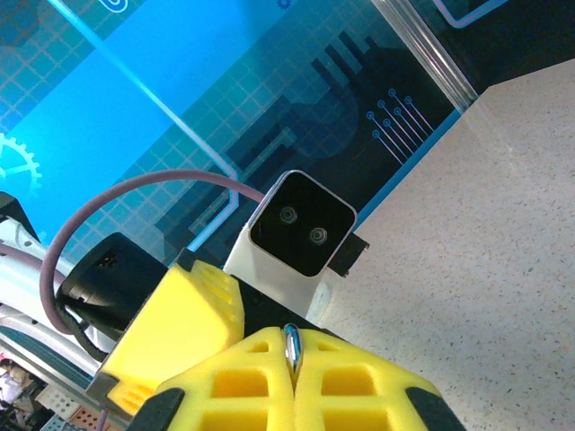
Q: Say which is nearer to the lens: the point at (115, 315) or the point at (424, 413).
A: Should be the point at (424, 413).
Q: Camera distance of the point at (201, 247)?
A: Maybe 73.4 centimeters.
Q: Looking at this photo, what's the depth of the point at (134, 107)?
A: Somewhere near 67.4 centimeters.
